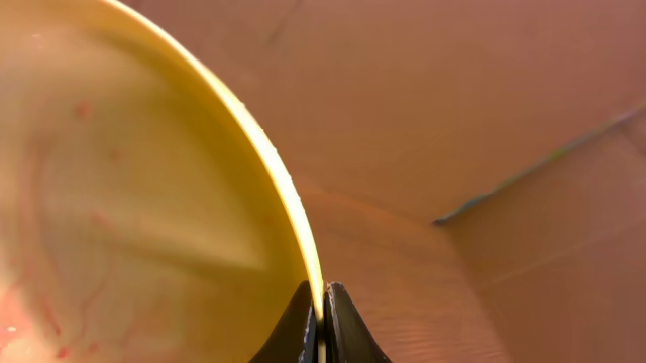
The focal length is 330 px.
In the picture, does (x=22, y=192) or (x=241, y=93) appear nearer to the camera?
(x=22, y=192)

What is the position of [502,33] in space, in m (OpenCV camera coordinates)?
(0.260, -0.210, 0.464)

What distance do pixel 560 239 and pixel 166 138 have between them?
0.81 metres

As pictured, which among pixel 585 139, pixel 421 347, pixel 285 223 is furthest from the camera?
pixel 585 139

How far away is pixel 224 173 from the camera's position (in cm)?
11.6

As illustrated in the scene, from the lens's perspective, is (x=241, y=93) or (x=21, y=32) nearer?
(x=21, y=32)

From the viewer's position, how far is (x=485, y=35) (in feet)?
1.52

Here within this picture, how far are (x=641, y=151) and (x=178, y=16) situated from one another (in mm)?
826

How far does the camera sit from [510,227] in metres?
0.76

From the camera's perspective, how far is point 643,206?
604 millimetres

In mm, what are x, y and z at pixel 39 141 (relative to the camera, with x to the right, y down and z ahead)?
(-114, -16, 132)

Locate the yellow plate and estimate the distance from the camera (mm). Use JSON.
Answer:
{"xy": [152, 192], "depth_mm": 124}

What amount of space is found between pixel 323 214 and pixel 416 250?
0.970ft

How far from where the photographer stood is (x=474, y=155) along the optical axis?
26.55 inches

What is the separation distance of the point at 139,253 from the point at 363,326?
9.7cm

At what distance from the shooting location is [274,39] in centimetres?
42.7

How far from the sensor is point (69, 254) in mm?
129

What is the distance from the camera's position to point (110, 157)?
129 mm
